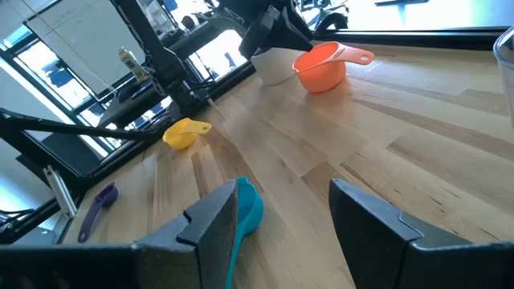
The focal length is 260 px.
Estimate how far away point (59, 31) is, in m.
2.788
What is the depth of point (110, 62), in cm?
304.9
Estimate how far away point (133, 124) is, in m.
1.069
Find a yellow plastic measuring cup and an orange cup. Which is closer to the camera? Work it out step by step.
Yellow plastic measuring cup: at (179, 136), depth ≈ 54.7 cm
Orange cup: at (318, 67), depth ≈ 40.8 cm
Depths: 40.8 < 54.7
Closer: orange cup
